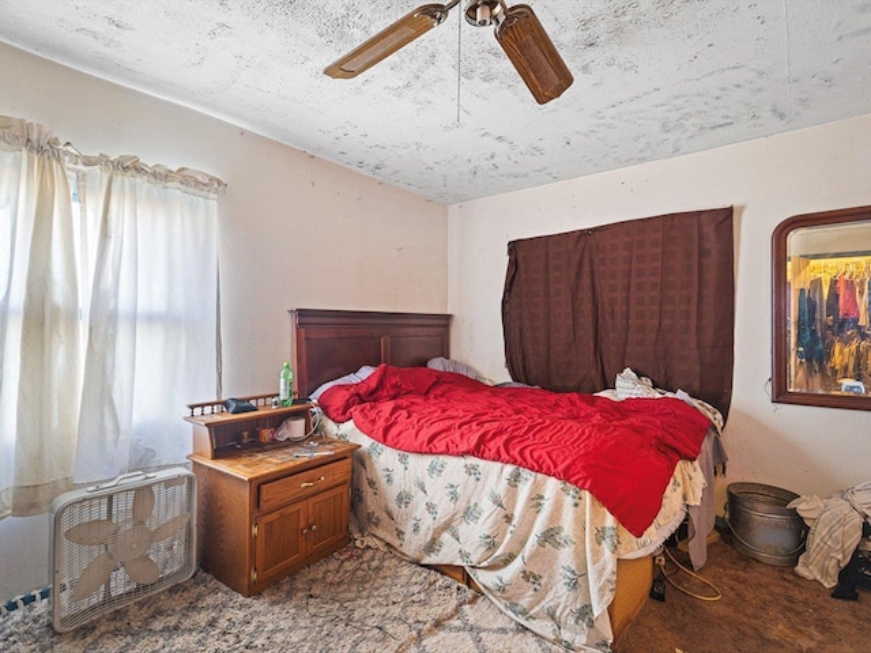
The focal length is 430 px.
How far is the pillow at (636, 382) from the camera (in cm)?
288.1
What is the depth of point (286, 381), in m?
2.547
